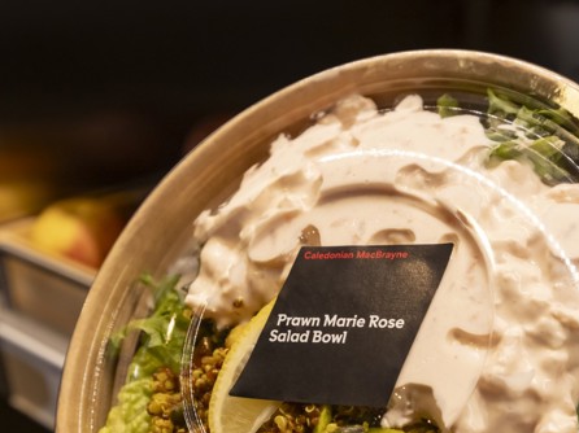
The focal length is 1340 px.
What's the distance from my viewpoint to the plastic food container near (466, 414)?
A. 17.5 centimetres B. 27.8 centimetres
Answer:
B.
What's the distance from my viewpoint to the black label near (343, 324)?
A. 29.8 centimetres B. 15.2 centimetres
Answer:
A.
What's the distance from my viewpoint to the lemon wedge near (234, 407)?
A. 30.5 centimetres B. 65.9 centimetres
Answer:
A.
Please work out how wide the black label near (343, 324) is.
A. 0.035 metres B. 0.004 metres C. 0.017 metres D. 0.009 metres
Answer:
A.
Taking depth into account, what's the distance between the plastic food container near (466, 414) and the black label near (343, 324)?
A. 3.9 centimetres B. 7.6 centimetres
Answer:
A.
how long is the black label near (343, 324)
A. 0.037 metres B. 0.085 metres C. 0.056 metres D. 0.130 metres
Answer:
C.
